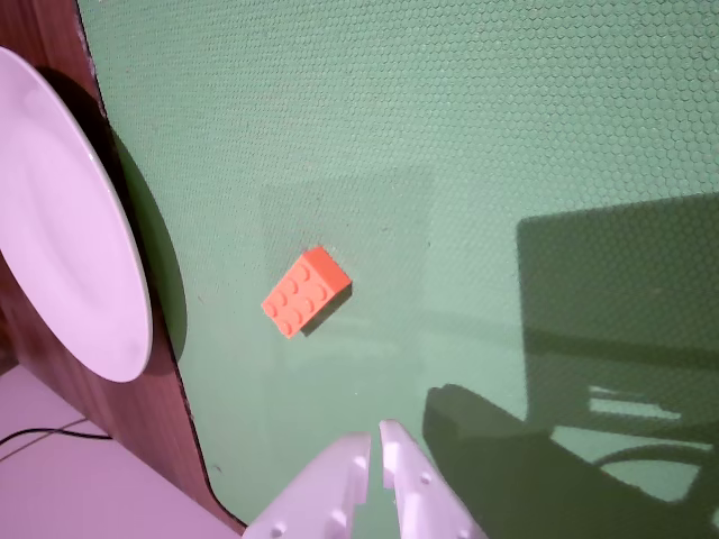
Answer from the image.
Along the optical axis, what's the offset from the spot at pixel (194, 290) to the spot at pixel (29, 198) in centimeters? 6.4 cm.
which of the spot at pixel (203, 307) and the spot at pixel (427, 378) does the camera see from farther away The spot at pixel (203, 307).
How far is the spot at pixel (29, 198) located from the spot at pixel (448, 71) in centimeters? 28.3 cm.
